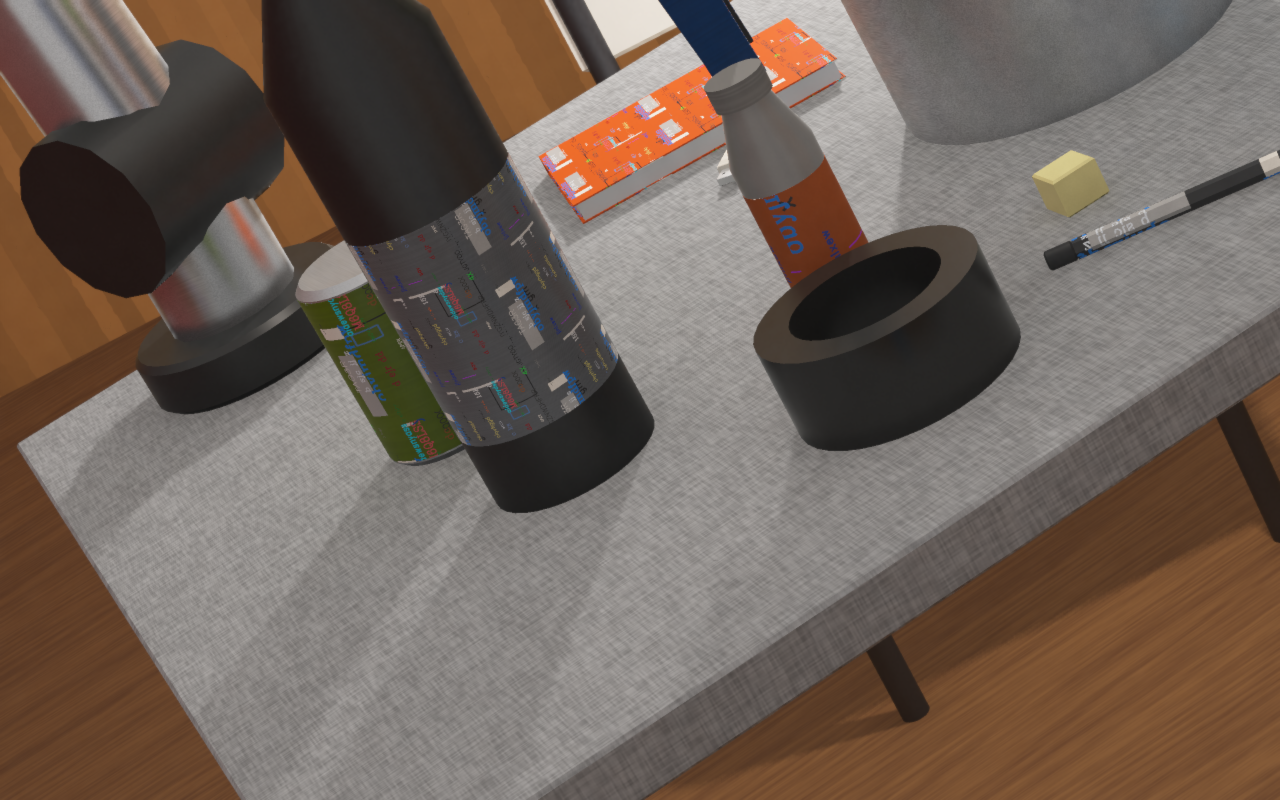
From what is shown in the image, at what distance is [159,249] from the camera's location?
1811 mm

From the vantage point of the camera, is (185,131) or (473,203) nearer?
(473,203)

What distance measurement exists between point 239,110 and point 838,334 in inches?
20.77

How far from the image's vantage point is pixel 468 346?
1.470 meters

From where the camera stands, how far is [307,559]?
159.4 cm

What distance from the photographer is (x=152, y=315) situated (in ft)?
16.885

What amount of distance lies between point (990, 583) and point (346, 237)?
5.547ft

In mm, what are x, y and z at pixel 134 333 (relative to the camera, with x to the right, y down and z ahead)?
(-826, -109, 5131)

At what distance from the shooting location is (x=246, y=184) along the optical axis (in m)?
1.862

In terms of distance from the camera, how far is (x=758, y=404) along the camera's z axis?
1495 millimetres

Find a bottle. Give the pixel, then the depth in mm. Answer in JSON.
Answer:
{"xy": [782, 173], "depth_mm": 1478}

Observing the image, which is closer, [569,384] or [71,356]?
[569,384]

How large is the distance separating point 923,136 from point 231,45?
3.425 metres

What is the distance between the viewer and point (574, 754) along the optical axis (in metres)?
1.280

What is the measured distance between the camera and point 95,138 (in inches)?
70.83

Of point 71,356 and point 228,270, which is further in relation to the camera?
point 71,356

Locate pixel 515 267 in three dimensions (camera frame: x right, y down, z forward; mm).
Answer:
(-58, -62, 1464)

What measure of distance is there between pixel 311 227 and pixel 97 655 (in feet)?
4.178
